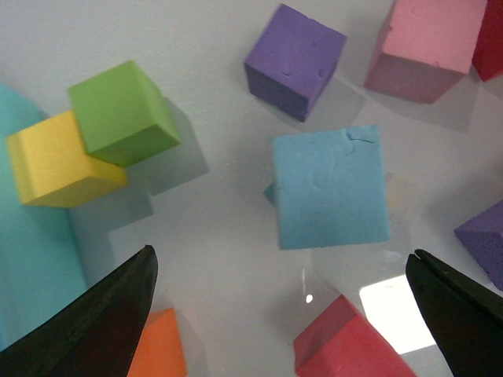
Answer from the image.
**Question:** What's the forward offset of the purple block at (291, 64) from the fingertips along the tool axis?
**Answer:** Something like 17.9 cm.

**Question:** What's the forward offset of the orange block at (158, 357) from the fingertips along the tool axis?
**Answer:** Something like 5.9 cm.

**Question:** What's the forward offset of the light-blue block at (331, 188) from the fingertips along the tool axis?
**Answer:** Something like 7.0 cm.

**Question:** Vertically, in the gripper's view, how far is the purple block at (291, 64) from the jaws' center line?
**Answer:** A correction of 3.5 cm up.

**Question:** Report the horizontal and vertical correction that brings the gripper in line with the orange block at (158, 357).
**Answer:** Shift it 7.6 cm to the left and 14.9 cm down.

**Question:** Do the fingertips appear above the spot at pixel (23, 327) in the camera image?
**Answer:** Yes.

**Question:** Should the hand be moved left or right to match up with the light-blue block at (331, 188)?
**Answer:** Right, judging by the image.

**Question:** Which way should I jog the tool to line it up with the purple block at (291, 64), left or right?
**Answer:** Going by the photo, right.

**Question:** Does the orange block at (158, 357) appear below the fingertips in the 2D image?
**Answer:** Yes.

